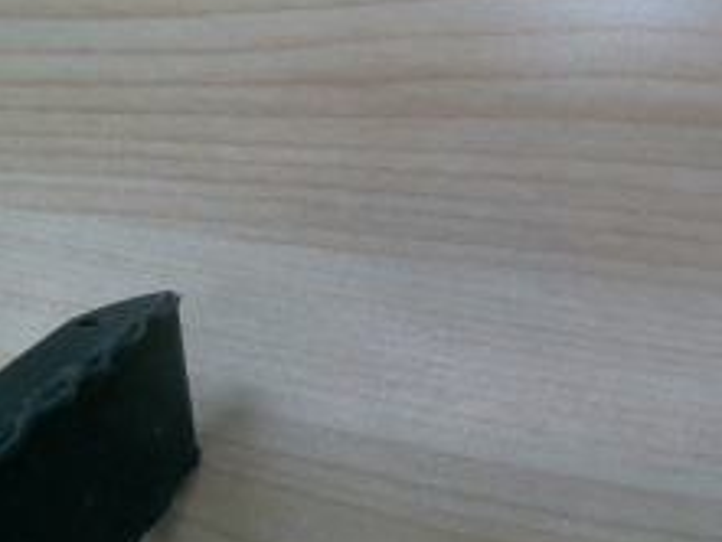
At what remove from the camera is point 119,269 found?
0.12 metres

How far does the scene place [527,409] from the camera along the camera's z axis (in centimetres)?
9.9

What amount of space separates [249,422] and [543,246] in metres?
0.05

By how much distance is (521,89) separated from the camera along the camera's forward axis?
12.3 cm

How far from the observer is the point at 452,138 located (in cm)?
12.1

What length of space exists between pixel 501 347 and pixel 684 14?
0.07 meters

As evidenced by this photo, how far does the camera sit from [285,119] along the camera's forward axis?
0.419ft

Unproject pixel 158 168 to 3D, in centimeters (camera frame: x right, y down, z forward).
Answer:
(-3.3, -1.7, 12.6)

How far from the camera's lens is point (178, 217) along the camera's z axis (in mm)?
121

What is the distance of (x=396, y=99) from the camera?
126mm

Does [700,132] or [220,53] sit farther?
[220,53]

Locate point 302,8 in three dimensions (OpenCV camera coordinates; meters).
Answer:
(-0.011, -0.051, 0.140)

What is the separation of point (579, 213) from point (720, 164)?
0.03 m

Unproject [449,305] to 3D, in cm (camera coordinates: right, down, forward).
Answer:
(1.4, 0.5, 10.7)

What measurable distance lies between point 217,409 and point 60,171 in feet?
0.17

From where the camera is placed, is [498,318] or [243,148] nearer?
[498,318]

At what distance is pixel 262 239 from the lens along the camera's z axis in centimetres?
11.7

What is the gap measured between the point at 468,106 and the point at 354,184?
25mm

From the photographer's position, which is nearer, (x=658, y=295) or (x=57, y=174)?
(x=658, y=295)

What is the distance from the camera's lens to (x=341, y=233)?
11.6cm

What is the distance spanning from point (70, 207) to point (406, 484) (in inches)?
2.84
